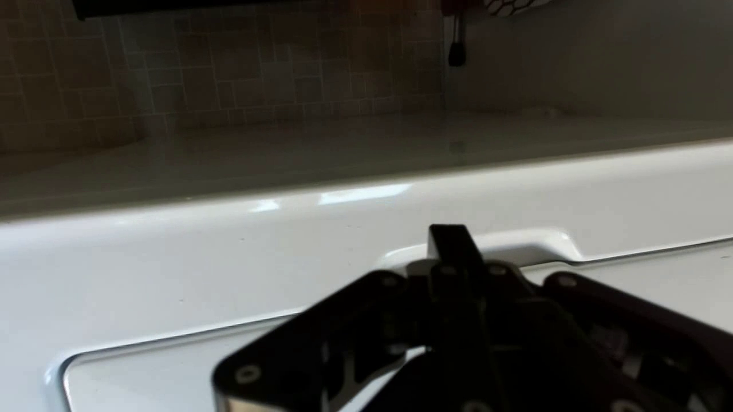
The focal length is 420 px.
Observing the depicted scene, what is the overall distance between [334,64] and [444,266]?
105.0 centimetres

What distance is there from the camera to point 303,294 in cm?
25.6

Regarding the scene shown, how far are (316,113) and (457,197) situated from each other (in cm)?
90.2

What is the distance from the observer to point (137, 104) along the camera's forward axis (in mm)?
1013

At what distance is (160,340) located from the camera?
0.24 m

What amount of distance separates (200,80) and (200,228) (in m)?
0.92

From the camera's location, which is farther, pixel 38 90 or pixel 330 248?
pixel 38 90

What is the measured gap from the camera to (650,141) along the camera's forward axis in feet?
1.01

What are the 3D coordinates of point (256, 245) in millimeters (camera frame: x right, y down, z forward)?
(-64, 21, 241)

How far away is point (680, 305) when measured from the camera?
33.3 centimetres

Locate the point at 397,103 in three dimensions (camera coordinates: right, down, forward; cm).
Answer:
(7.8, -28.8, 115.5)

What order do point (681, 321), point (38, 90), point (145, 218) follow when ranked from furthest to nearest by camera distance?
point (38, 90) > point (145, 218) > point (681, 321)

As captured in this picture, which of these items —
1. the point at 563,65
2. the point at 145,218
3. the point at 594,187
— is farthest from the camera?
the point at 563,65

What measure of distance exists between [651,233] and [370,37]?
94.1 cm

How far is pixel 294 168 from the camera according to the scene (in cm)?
28.4

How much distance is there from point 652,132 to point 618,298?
1.010ft

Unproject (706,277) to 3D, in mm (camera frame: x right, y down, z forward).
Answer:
(267, 55, 333)

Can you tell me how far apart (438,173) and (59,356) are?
0.24 m

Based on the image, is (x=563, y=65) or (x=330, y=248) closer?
(x=330, y=248)

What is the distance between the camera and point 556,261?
301mm

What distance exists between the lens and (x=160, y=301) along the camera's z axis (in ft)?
0.77

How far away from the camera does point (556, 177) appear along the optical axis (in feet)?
0.91

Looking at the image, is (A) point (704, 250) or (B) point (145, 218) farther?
(A) point (704, 250)
